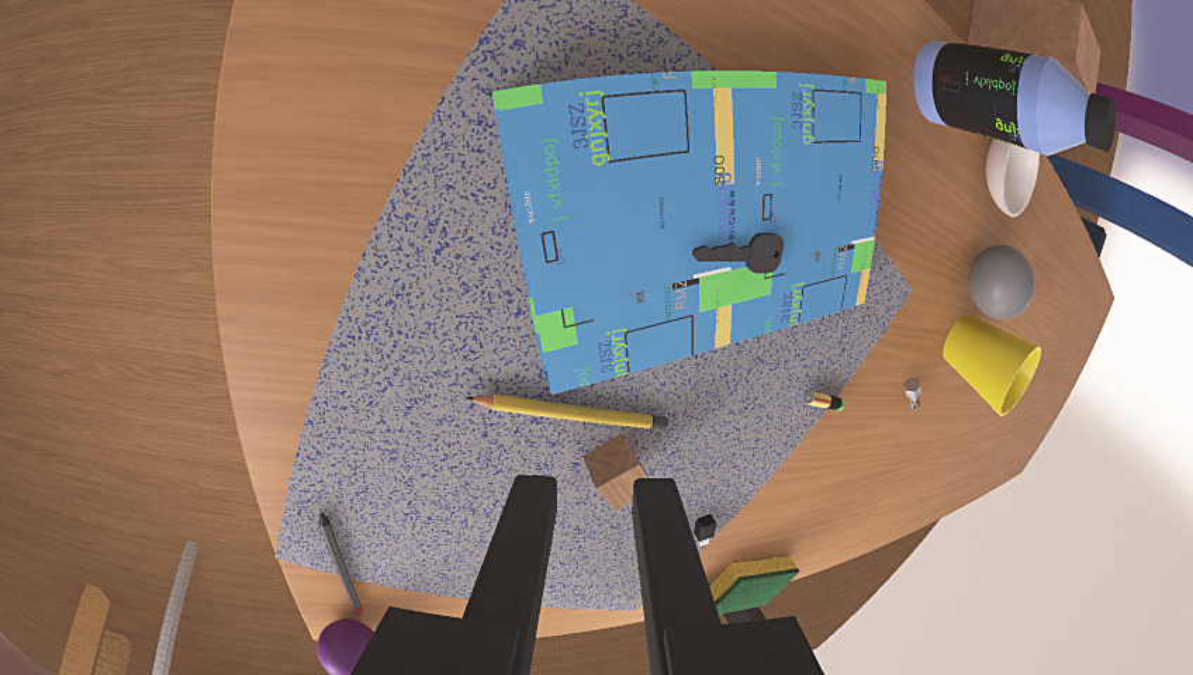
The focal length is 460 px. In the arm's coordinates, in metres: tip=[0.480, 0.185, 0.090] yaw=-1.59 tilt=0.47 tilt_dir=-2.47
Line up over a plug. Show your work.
Plug: pixel (705, 529)
Where the gripper would land: (522, 310)
Offset right in the image ≈ 0.129 m
Offset up in the image ≈ -0.205 m
Image right, in the arm's axes = (cos(yaw), sin(yaw)) = (cos(-1.59), sin(-1.59)) = (-0.019, -1.000)
Image up, in the arm's axes = (-sin(yaw), cos(yaw)) = (1.000, -0.019)
Move = offset right * image right + offset up * image up = 0.129 * (-0.019, -1.000) + (-0.205) * (1.000, -0.019) = (-0.207, -0.125) m
New position = tip + move = (0.480, 0.185) + (-0.207, -0.125) = (0.273, 0.060) m
Distance to move = sqrt((-0.207)^2 + (-0.125)^2) = 0.242 m
Lined up before the move (within 0.02 m)? 0.242 >= 0.02, so no
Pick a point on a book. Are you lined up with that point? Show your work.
Book: pixel (677, 193)
Where the gripper would land: (522, 310)
Offset right in the image ≈ 0.065 m
Offset up in the image ≈ 0.057 m
Image right, in the arm's axes = (cos(yaw), sin(yaw)) = (cos(-1.59), sin(-1.59)) = (-0.019, -1.000)
Image up, in the arm's axes = (-sin(yaw), cos(yaw)) = (1.000, -0.019)
Move = offset right * image right + offset up * image up = 0.065 * (-0.019, -1.000) + 0.057 * (1.000, -0.019) = (0.056, -0.066) m
New position = tip + move = (0.480, 0.185) + (0.056, -0.066) = (0.536, 0.119) m
Distance to move = sqrt(0.056^2 + (-0.066)^2) = 0.087 m
Lined up (within 0.02 m)? 0.087 >= 0.02, so no
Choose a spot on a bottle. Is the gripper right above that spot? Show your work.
Bottle: pixel (1010, 97)
Where the gripper would land: (522, 310)
Offset right in the image ≈ 0.245 m
Offset up in the image ≈ 0.138 m
Image right, in the arm's axes = (cos(yaw), sin(yaw)) = (cos(-1.59), sin(-1.59)) = (-0.019, -1.000)
Image up, in the arm's axes = (-sin(yaw), cos(yaw)) = (1.000, -0.019)
Move = offset right * image right + offset up * image up = 0.245 * (-0.019, -1.000) + 0.138 * (1.000, -0.019) = (0.133, -0.248) m
New position = tip + move = (0.480, 0.185) + (0.133, -0.248) = (0.613, -0.063) m
Distance to move = sqrt(0.133^2 + (-0.248)^2) = 0.281 m
Lined up (within 0.02 m)? 0.281 >= 0.02, so no
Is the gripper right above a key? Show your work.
Key: pixel (749, 253)
Where the gripper would land: (522, 310)
Offset right in the image ≈ 0.105 m
Offset up in the image ≈ 0.028 m
Image right, in the arm's axes = (cos(yaw), sin(yaw)) = (cos(-1.59), sin(-1.59)) = (-0.019, -1.000)
Image up, in the arm's axes = (-sin(yaw), cos(yaw)) = (1.000, -0.019)
Move = offset right * image right + offset up * image up = 0.105 * (-0.019, -1.000) + 0.028 * (1.000, -0.019) = (0.026, -0.106) m
New position = tip + move = (0.480, 0.185) + (0.026, -0.106) = (0.506, 0.079) m
Distance to move = sqrt(0.026^2 + (-0.106)^2) = 0.109 m
Lined up (within 0.02 m)? 0.109 >= 0.02, so no
